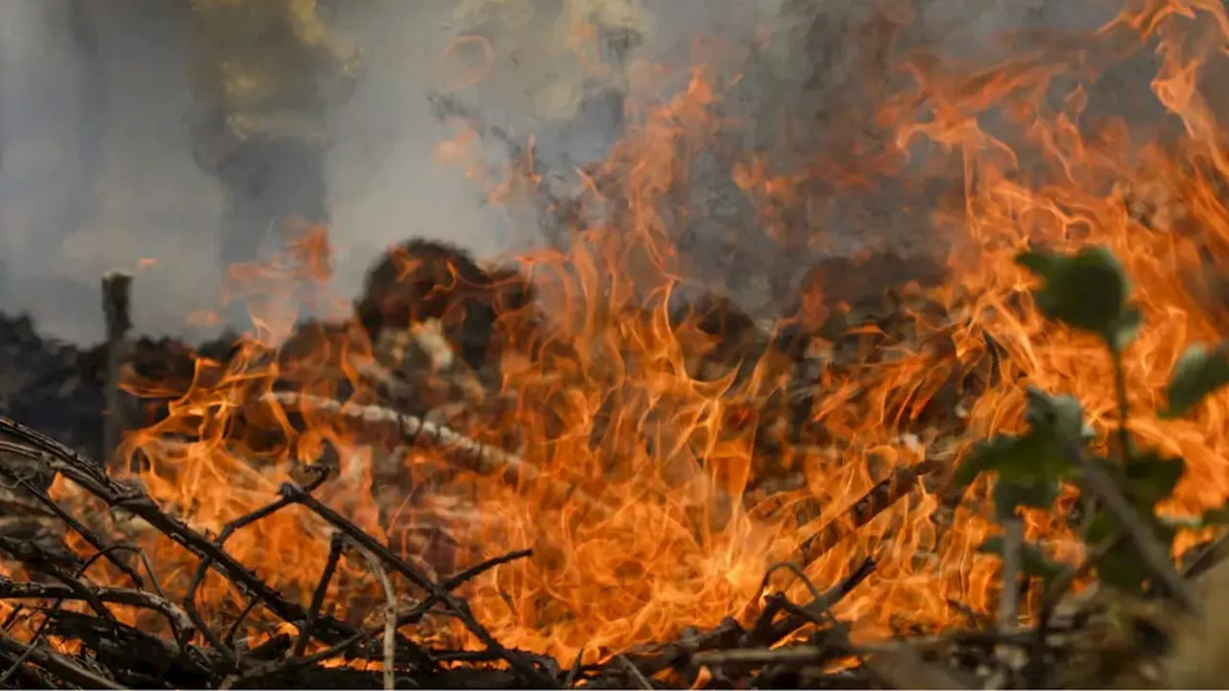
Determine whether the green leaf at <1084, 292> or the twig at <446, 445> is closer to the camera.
The green leaf.
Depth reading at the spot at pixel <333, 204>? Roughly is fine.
~5 feet.
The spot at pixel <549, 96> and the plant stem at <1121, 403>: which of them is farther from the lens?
The spot at pixel <549, 96>.
